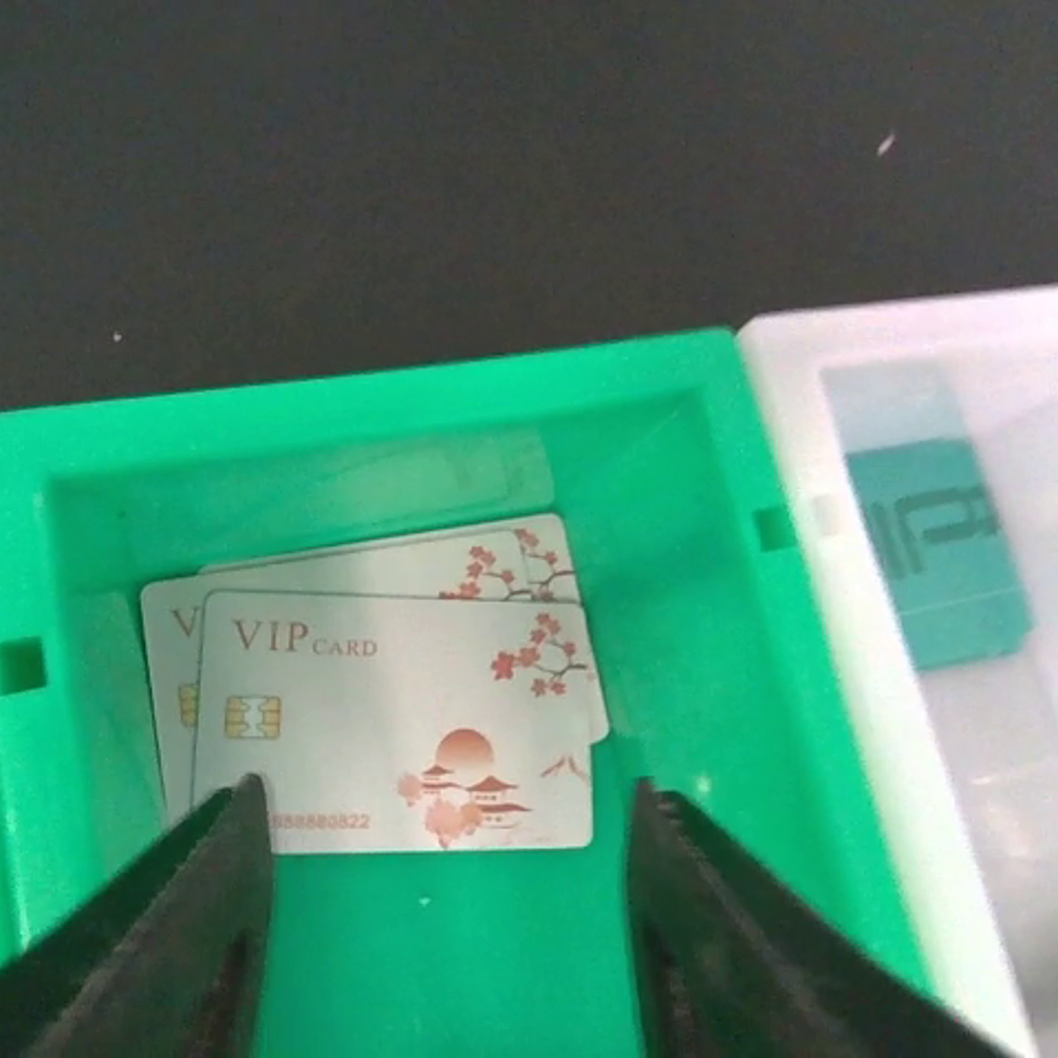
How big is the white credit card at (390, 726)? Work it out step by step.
Physical span ≈ 8.6 cm
Opposite edges: (199, 719), (589, 734)
Span in the image = sqrt((589 - 199)^2 + (734 - 719)^2) = 390 px
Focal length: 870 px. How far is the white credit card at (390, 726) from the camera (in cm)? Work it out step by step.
Distance from the camera = focal length * physical span / span in the image = 870 * 8.6 / 390 = 19.2 cm
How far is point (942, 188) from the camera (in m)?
0.269
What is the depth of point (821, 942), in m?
0.060
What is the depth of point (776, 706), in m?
0.136
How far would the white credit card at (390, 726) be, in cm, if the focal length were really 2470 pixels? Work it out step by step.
Distance from the camera = focal length * physical span / span in the image = 2470 * 8.6 / 390 = 54.5 cm
